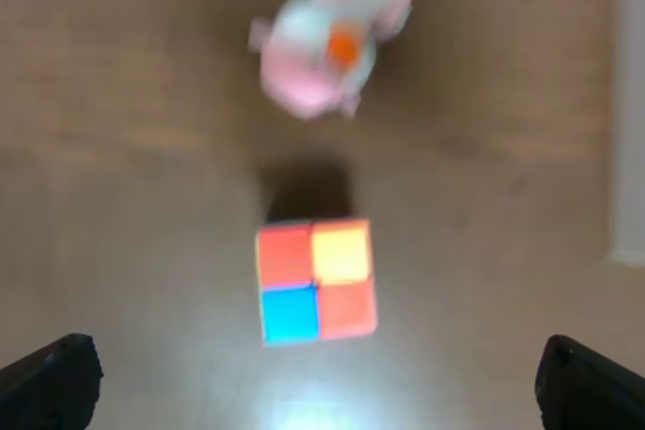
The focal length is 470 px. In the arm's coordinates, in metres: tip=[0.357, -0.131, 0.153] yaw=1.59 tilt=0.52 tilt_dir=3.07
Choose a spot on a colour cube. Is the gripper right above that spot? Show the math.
Colour cube: at (314, 262)
Where the gripper would land: (293, 288)
Error right in the picture ≈ 0.009 m
Error up in the picture ≈ 0.012 m
Picture right, in the arm's axes = (cos(yaw), sin(yaw)) = (cos(1.59), sin(1.59)) = (-0.019, 1.000)
Picture up, in the arm's axes = (-sin(yaw), cos(yaw)) = (-1.000, -0.019)
Move = error right * picture right + error up * picture up = 0.009 * (-0.019, 1.000) + 0.012 * (-1.000, -0.019) = (-0.012, 0.009) m
Target = tip + move = (0.357, -0.131) + (-0.012, 0.009) = (0.345, -0.122) m
Distance to move = sqrt((-0.012)^2 + 0.009^2) = 0.015 m
Lined up (within 0.02 m)? 0.015 < 0.02, so yes
